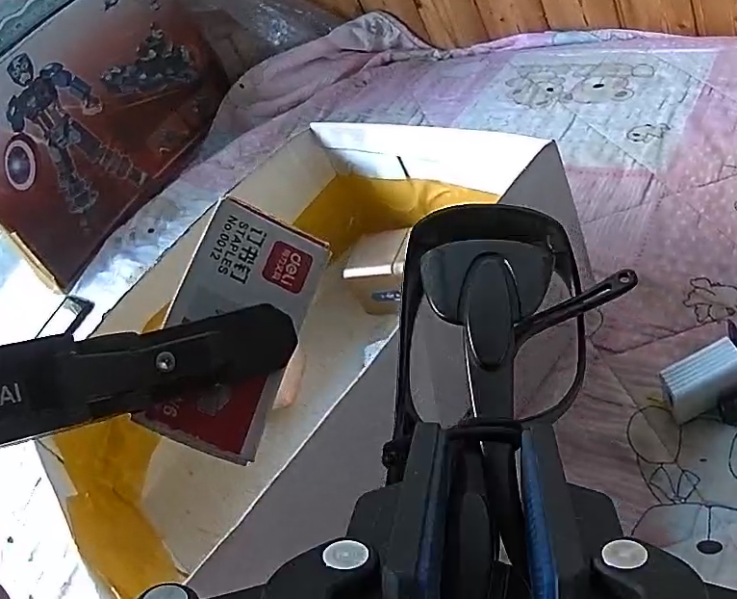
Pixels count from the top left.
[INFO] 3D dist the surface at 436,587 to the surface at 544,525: 2 centimeters
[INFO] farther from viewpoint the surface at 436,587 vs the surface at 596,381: the surface at 596,381
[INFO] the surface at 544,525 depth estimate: 8 centimeters
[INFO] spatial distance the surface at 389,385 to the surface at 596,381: 14 centimeters
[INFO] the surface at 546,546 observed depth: 8 centimeters
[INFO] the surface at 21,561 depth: 44 centimeters
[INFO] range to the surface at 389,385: 24 centimeters
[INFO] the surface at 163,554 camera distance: 36 centimeters
